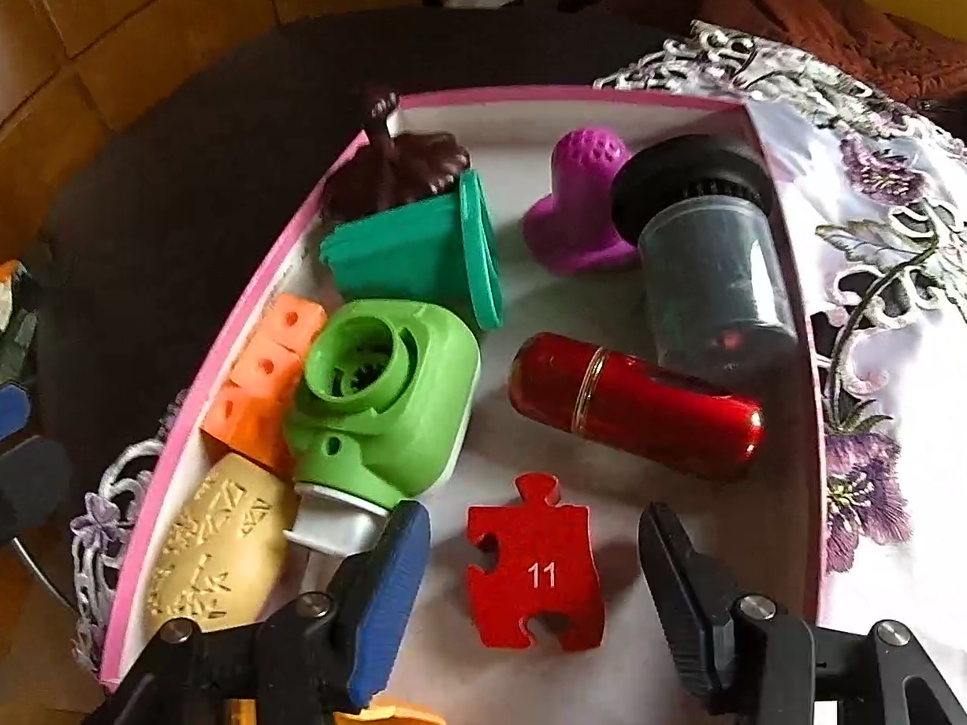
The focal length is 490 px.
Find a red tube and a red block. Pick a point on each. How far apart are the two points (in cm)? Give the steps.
Red tube: pixel (616, 399), depth ≈ 12.2 cm
Red block: pixel (546, 574), depth ≈ 11.2 cm
Gap across the image ≈ 4.6 cm
Depth gap = 12.2 − 11.2 = 1.0 cm
Total distance = √(gap across the image² + depth gap²) = √(4.6² + 1.0²) = 4.7 cm
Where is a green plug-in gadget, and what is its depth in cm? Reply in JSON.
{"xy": [376, 421], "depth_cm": 11.3}
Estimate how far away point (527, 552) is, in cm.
11.4
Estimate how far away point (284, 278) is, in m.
0.172
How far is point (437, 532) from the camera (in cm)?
13.3
